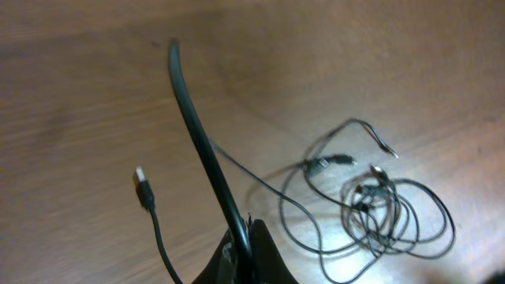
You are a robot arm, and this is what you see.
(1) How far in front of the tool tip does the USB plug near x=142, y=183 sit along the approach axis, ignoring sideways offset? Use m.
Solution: 0.156 metres from the fingertips.
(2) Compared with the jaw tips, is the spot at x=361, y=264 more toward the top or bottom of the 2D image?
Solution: The spot at x=361, y=264 is nearer the bottom of the 2D image than the jaw tips.
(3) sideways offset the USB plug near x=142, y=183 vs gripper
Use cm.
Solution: Close to 11.9 centimetres left.
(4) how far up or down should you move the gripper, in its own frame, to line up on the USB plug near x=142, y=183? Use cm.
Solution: Move 8.8 centimetres down.
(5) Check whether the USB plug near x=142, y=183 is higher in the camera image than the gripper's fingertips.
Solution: Yes.
